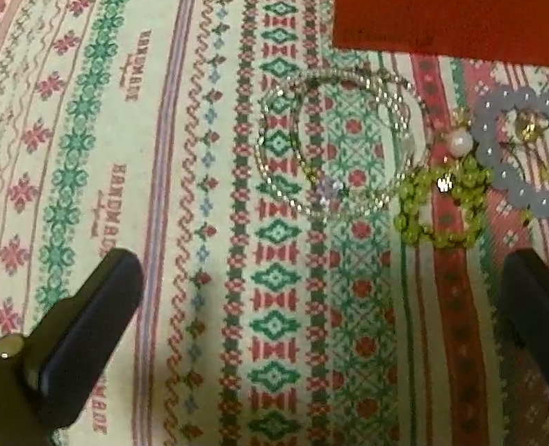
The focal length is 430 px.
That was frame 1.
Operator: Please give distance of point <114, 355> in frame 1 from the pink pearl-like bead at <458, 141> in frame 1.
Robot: 16.1 cm
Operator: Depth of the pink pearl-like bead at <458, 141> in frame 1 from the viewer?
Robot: 16.2 cm
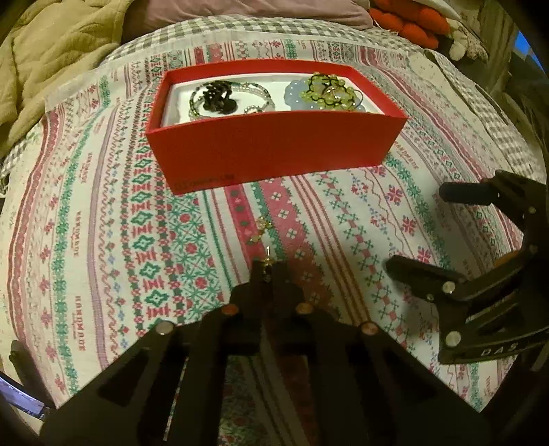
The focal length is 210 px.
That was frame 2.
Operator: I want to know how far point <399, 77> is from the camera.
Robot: 27.3 cm
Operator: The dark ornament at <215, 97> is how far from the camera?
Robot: 12.5 cm
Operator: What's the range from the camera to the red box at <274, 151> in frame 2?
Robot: 12.9 cm
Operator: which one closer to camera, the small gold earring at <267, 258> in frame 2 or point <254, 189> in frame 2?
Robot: the small gold earring at <267, 258> in frame 2
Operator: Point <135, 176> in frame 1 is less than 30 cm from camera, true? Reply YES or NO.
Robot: YES
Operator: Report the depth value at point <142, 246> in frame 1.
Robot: 16.3 cm
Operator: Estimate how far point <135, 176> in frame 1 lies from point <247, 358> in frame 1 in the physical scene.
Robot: 8.5 cm
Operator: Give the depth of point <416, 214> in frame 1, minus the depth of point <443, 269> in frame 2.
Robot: 8.2 cm
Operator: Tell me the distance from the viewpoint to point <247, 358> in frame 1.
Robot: 14.5 cm
